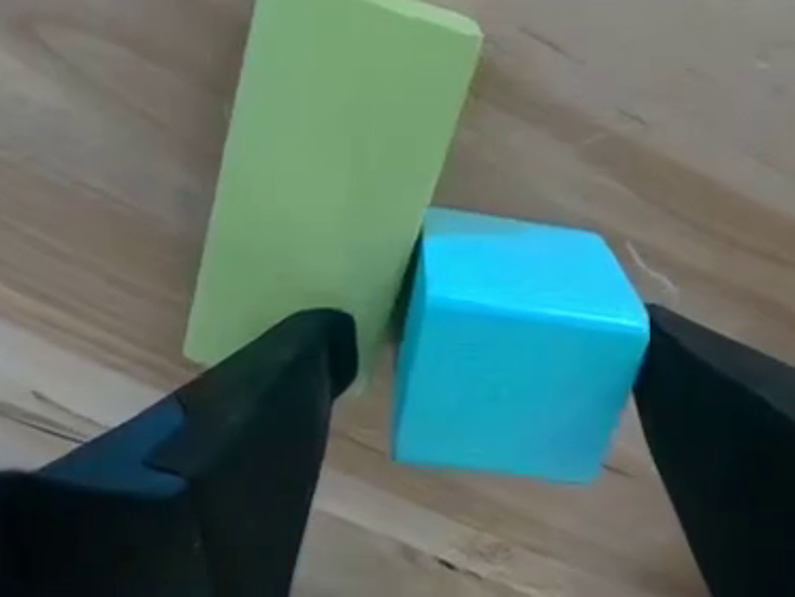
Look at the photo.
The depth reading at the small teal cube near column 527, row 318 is 9.2 cm.
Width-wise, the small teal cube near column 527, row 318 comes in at 3.3 cm.
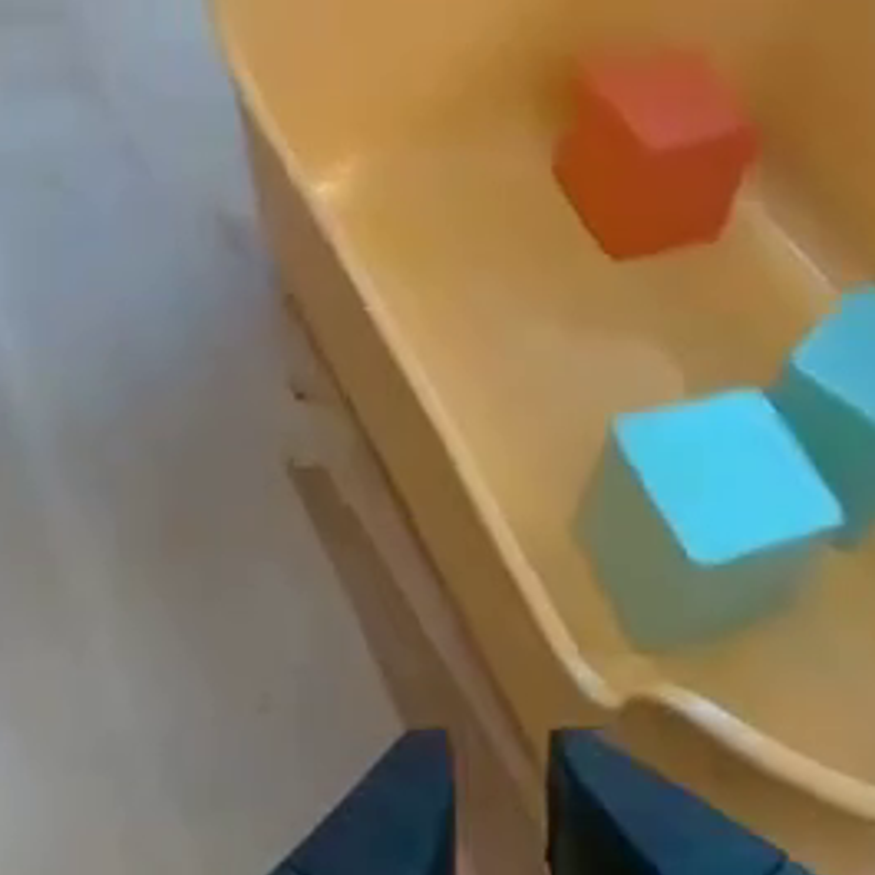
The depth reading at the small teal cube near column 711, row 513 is 17.4 cm.
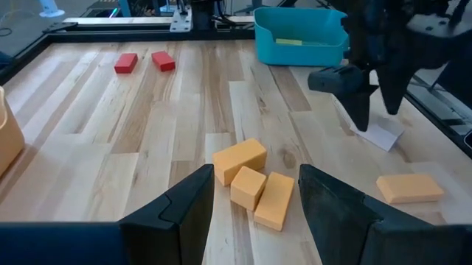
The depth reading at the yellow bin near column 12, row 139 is 28.8 cm.
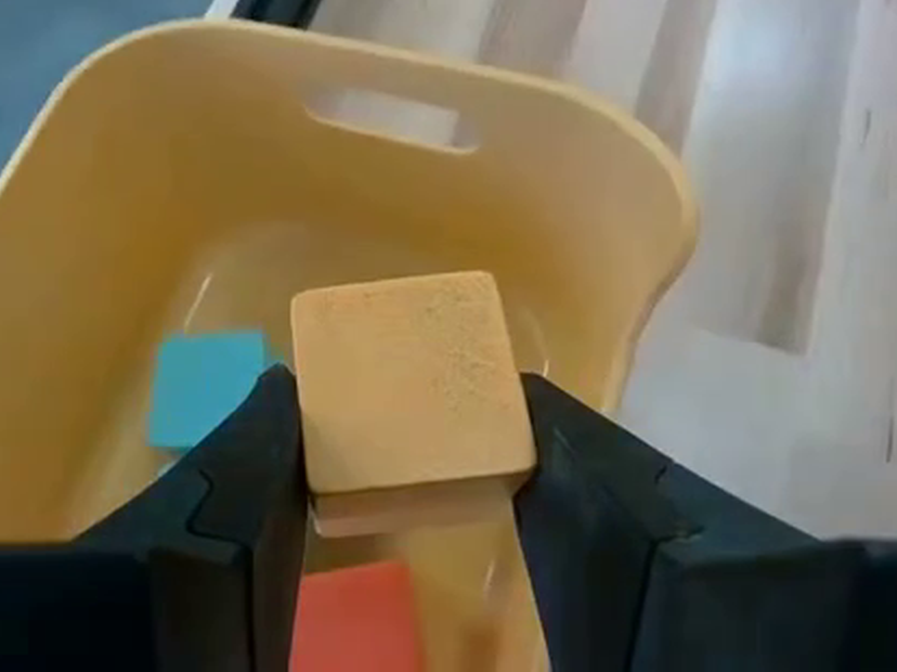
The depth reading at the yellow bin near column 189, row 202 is 20.3 cm.
